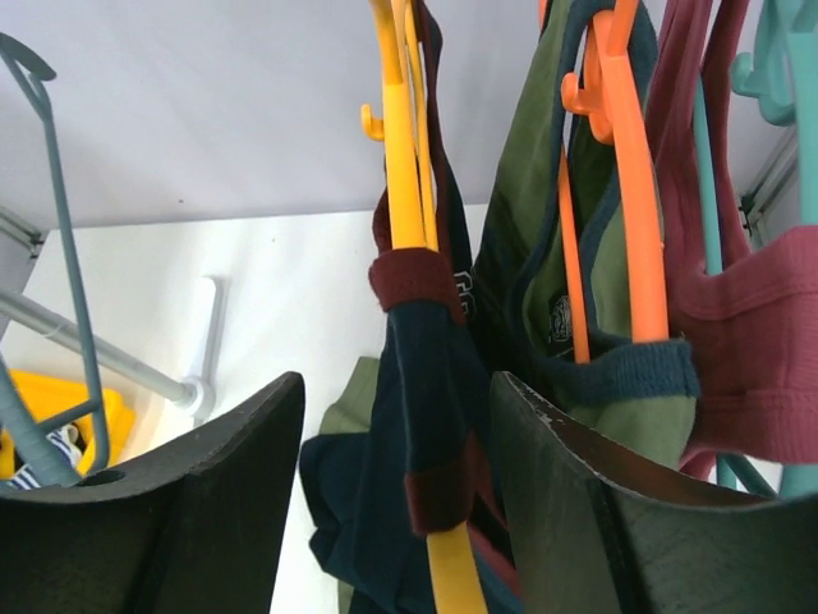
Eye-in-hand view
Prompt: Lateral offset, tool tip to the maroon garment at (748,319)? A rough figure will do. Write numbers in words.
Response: Right by eleven centimetres

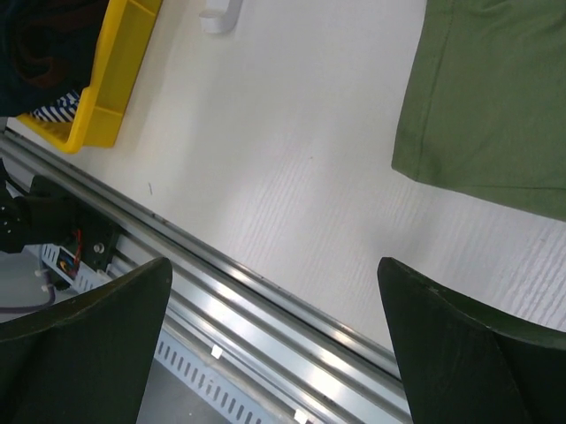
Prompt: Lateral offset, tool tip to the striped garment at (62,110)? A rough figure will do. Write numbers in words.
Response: Left by twenty-seven centimetres

